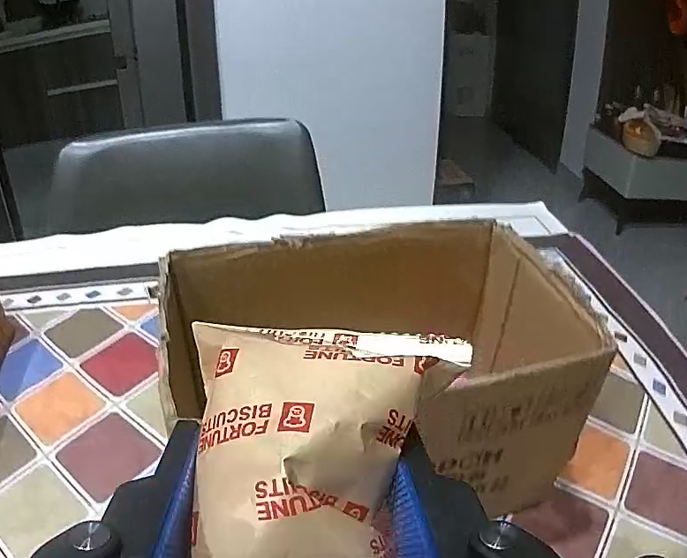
The depth gap between pixel (86,237) and the farther pixel (442,4) is 0.62 meters.
distance from pixel (623,11) to pixel (442,4) is roughly 1.38 meters
The 3D distance between pixel (133,466) and pixel (86,237) comes to 0.40 meters.
Pixel (122,480) lies at roughly 0.35 meters from the camera.
Depth-wise, of pixel (589,175) and pixel (133,466), the nearer is pixel (133,466).
From where the picture was taken, pixel (349,22) is about 1.27 meters away.
Relative to the camera, pixel (623,11) sits at a depth of 2.04 meters.
Between pixel (122,480) and pixel (349,22), the distance is 1.23 meters.
